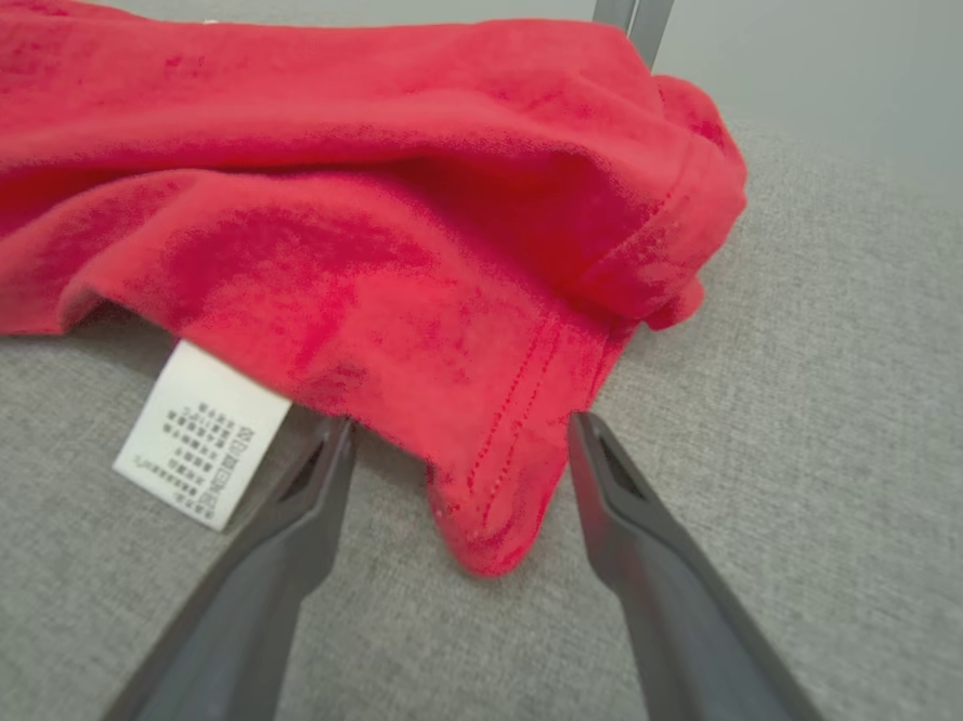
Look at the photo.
**Question:** Up or down in the image: which way must the cloth at (x=404, y=207) move to reach the white printed care label at (x=211, y=415)?
**Answer:** Down.

**Question:** When the cloth at (x=404, y=207) is moved to the white printed care label at (x=211, y=415), does it go right or left in the photo?
**Answer:** Left.

**Question:** Does the white printed care label at (x=211, y=415) have a width smaller than 6.2 cm?
**Answer:** Yes.

